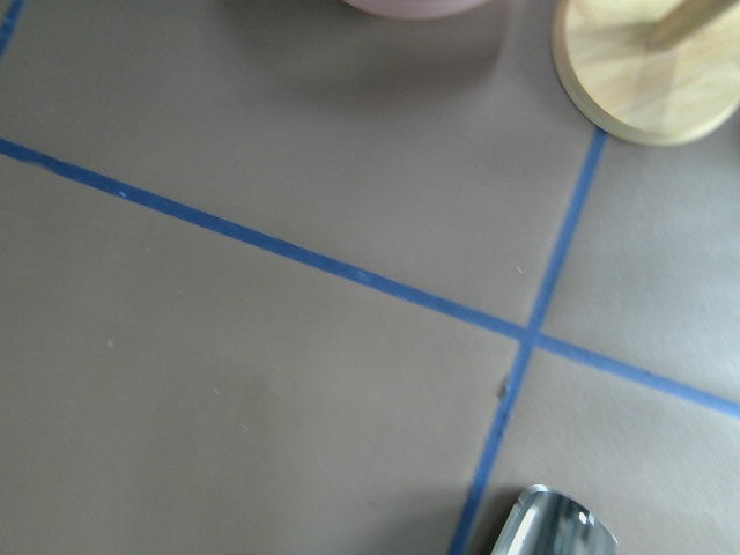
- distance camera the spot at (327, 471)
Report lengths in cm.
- roughly 34.4 centimeters
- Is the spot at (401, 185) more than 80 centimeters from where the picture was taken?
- no
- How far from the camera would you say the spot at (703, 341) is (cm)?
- roughly 37.3 centimeters
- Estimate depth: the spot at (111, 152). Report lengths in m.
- roughly 0.346 meters
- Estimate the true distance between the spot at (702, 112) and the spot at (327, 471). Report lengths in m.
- roughly 0.354 meters
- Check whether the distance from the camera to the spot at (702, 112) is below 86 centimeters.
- yes
